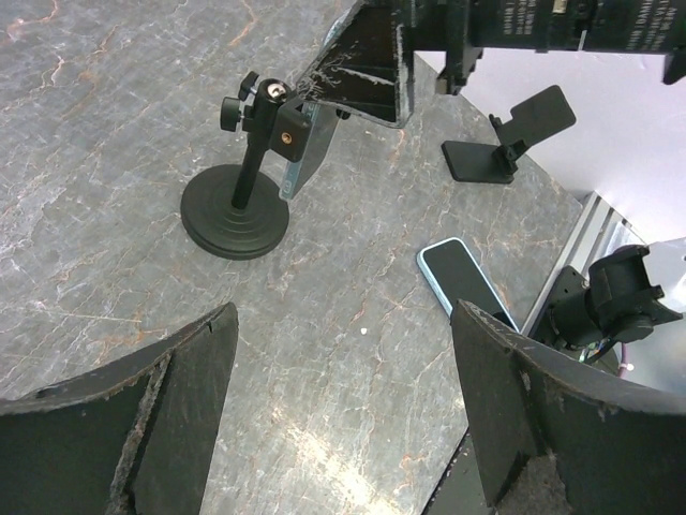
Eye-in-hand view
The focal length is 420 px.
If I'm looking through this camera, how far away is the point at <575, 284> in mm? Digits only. 589
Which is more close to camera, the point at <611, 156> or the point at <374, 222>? point at <374, 222>
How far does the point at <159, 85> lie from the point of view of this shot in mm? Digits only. 489
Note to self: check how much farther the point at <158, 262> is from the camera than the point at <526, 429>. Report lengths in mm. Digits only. 312
